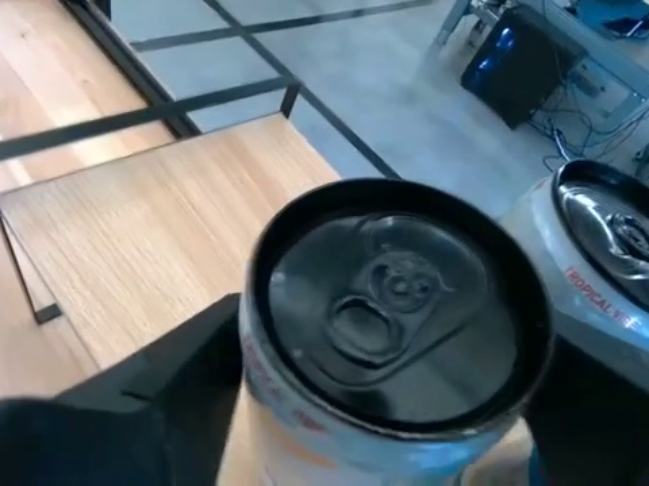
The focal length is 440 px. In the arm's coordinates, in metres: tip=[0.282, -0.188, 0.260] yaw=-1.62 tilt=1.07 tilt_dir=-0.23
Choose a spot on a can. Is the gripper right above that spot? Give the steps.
Can: pixel (398, 326)
Going straight down, the gripper lands at: (366, 316)
Error right in the picture ≈ -0.005 m (as if seen from straight overhead; perspective puts the point's pixel right of the landing spot)
Error up in the picture ≈ -0.017 m
Picture right, in the arm's axes = (cos(yaw), sin(yaw)) = (cos(-1.62), sin(-1.62)) = (-0.049, -0.999)
Picture up, in the arm's axes = (-sin(yaw), cos(yaw)) = (0.999, -0.049)
Move = error right × picture right + error up × picture up = -0.005 × (-0.049, -0.999) + (-0.017) × (0.999, -0.049) = (-0.017, 0.006) m
Target = tip + move = (0.282, -0.188) + (-0.017, 0.006) = (0.265, -0.182) m
Length of the move = √((-0.017)² + 0.006²) = 0.018 m
Lined up (within 0.02 m)? 0.018 < 0.02, so yes
